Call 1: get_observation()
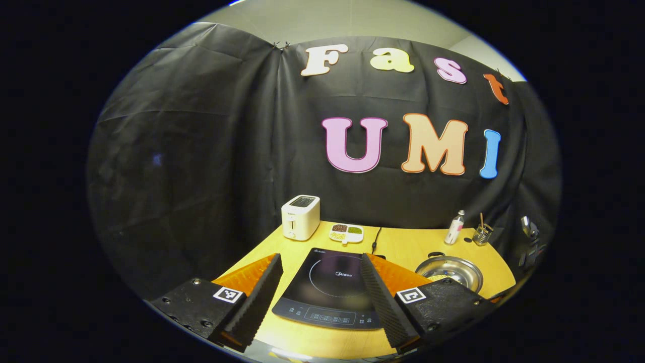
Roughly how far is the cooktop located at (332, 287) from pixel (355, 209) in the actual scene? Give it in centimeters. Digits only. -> 55.4
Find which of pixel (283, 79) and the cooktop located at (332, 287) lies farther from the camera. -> pixel (283, 79)
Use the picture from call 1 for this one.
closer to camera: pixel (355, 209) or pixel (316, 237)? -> pixel (316, 237)
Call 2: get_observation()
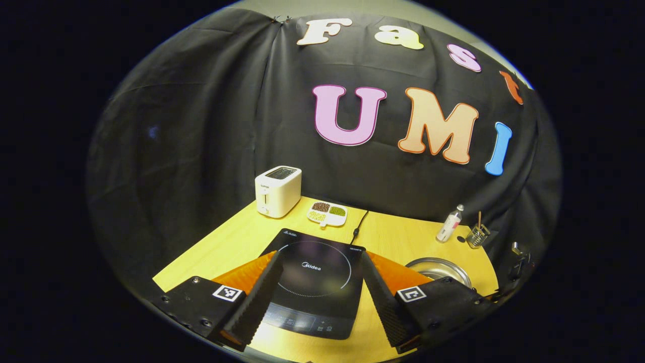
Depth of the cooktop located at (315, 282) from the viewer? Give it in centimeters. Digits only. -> 30.6
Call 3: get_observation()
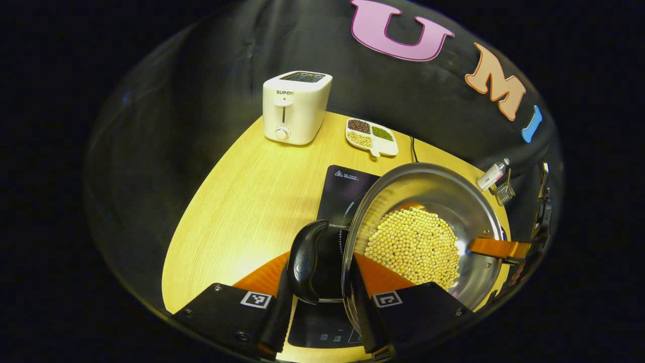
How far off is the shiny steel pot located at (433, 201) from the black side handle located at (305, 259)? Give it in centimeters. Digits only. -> 21.3
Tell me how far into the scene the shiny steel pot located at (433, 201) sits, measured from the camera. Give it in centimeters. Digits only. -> 20.3
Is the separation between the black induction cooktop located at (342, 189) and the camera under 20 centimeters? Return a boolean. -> false
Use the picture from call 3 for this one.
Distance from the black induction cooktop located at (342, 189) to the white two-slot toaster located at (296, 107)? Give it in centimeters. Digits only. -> 20.9
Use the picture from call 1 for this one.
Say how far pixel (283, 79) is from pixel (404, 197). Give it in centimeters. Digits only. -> 111.5
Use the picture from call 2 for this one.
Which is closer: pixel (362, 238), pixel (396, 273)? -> pixel (396, 273)
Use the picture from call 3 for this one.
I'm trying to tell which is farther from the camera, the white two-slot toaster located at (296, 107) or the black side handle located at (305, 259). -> white two-slot toaster
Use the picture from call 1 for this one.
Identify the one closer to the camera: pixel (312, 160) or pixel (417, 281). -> pixel (417, 281)
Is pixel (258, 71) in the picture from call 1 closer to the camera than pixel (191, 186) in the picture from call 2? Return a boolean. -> false
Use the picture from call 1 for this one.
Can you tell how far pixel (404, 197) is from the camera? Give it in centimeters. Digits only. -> 73.7
